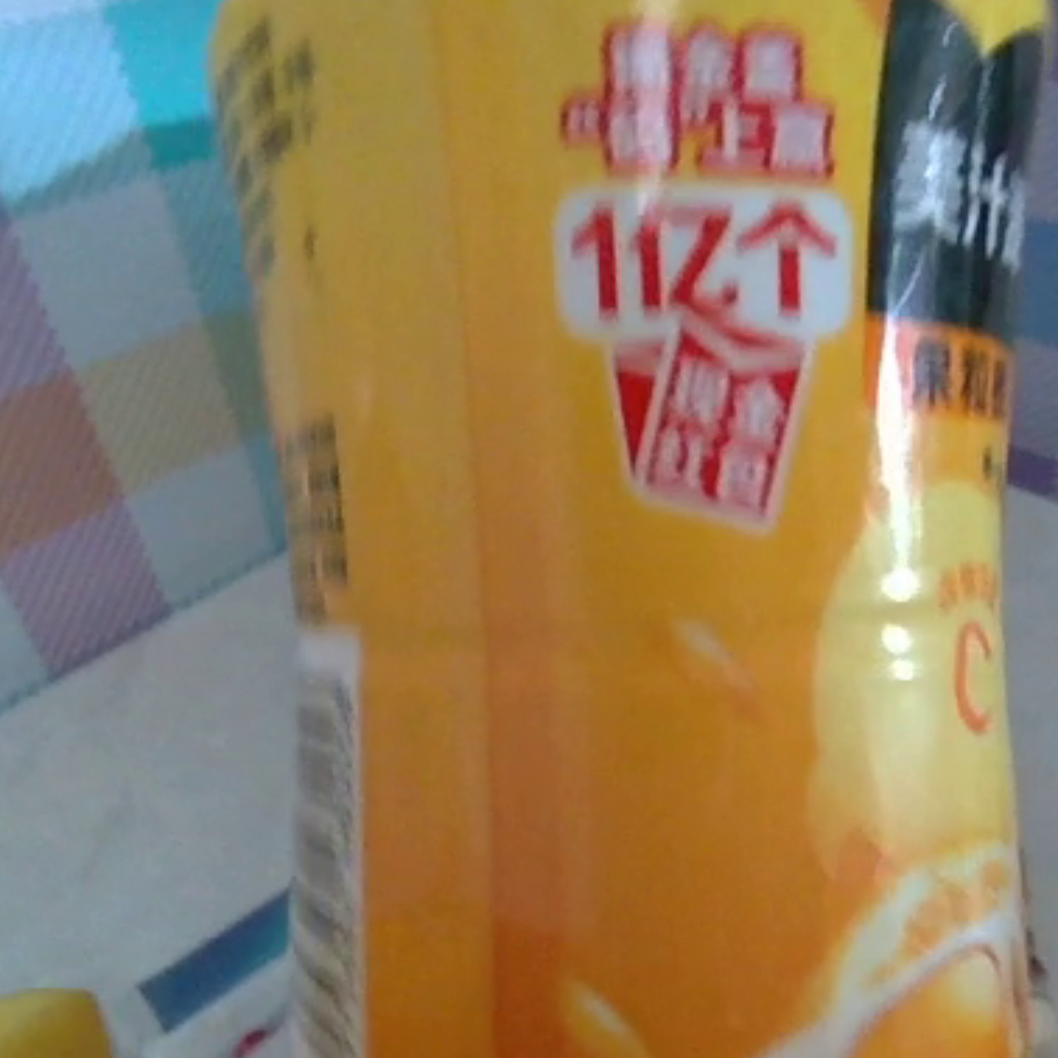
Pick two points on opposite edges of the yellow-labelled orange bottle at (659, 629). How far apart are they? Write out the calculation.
True size ≈ 4.9 cm
Opposite edges: (303, 629), (1000, 629)
Size in the image = 1000 - 303 = 697 px
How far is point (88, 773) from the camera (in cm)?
62.1
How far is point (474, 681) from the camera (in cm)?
6.8
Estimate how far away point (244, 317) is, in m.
0.71
